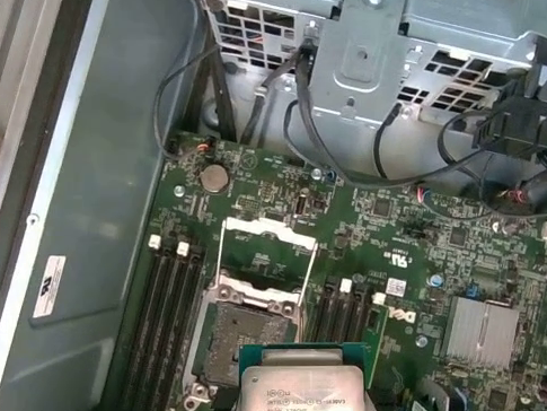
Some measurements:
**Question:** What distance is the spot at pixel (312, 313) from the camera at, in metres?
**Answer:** It's 0.315m away.

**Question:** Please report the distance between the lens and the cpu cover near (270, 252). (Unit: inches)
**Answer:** Maybe 12.7in.

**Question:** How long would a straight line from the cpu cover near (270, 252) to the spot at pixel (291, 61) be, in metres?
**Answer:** ~0.135m

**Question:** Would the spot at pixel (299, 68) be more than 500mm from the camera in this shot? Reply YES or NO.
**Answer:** NO.

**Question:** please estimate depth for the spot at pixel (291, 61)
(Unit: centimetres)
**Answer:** Around 31.7cm.

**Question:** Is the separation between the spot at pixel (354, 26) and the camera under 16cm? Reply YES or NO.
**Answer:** NO.

